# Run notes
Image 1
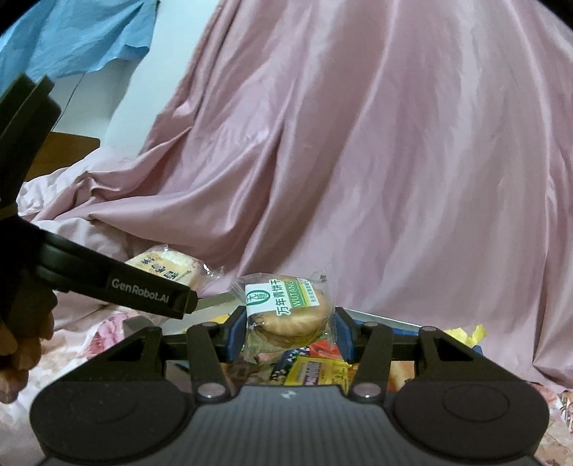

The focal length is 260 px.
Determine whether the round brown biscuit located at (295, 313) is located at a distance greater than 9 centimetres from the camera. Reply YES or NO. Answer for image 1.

YES

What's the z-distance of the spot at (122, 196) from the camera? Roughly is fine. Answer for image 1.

49 centimetres

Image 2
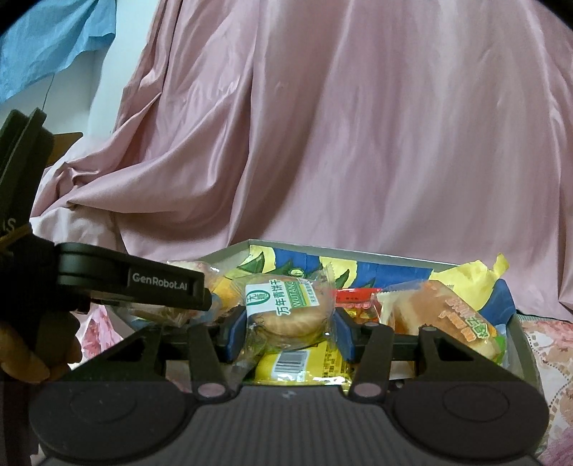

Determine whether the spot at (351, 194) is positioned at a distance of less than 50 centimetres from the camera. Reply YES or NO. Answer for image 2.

YES

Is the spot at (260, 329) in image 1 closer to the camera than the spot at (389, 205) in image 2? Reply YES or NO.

YES

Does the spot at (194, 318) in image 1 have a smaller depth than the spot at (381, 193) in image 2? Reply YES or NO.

YES

